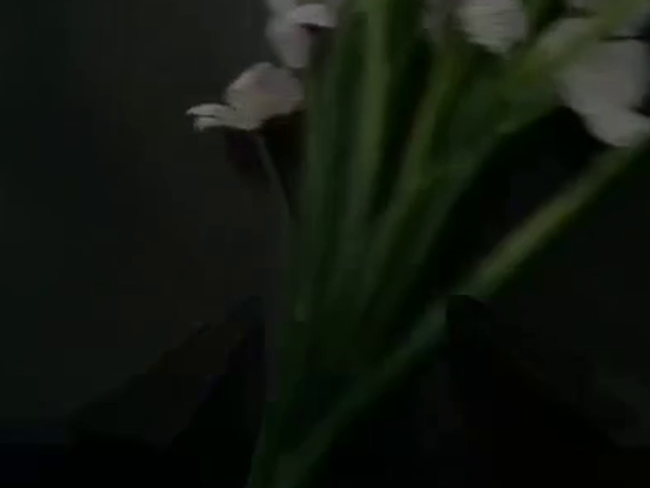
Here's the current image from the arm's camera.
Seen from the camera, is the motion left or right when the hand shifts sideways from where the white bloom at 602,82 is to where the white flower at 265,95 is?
left
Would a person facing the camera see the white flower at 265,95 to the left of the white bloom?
no
